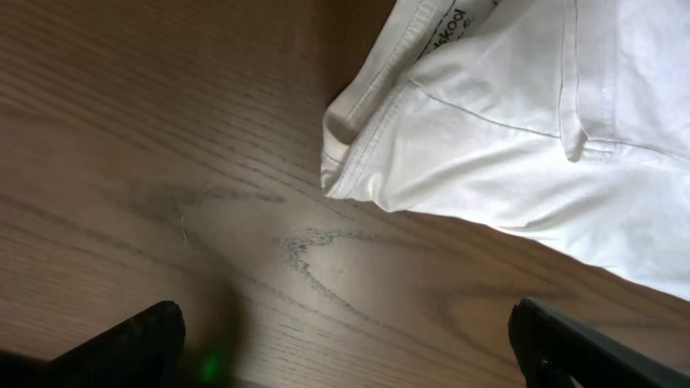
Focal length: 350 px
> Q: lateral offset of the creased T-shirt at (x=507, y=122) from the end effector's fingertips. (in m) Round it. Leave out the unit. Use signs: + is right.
0.09
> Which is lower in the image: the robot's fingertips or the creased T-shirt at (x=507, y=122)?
the robot's fingertips
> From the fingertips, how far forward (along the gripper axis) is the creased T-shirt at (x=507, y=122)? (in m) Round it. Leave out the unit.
0.12
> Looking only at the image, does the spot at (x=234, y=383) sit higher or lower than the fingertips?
lower
